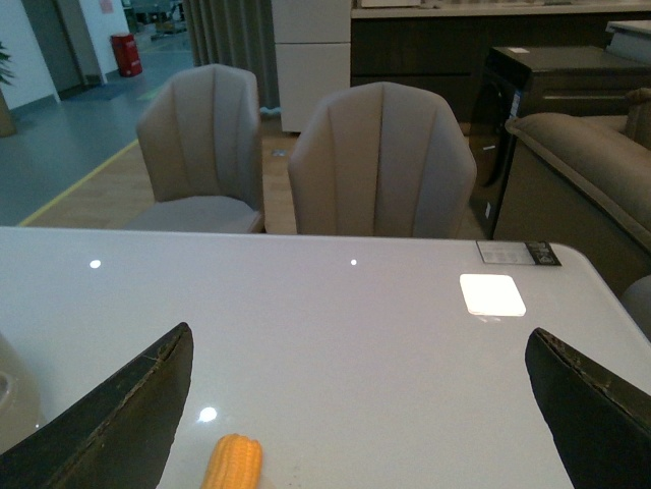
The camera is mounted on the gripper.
- sideways move to the corn: 9.2 centimeters to the left
- Own-frame vertical end effector shift toward the corn: Down
- the corn offset from the fingertips along pointing direction: 15.1 centimeters
